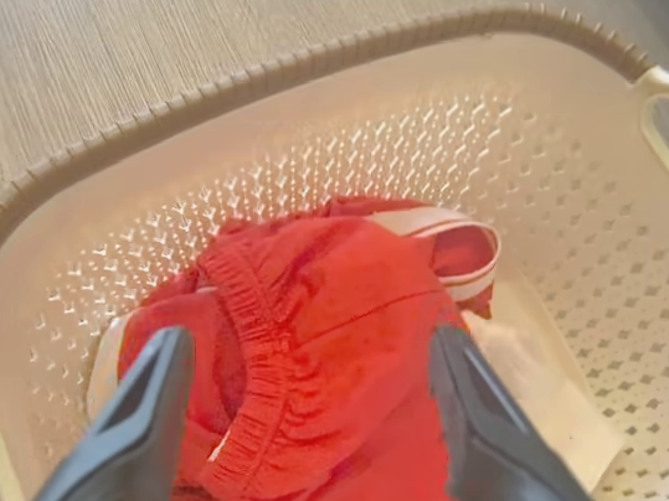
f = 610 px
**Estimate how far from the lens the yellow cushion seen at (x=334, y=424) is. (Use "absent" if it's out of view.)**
absent

**From this vantage point, how far off is point (x=241, y=437)?**
around 25.3cm

**Can you see the clothing? Yes or no?**
yes

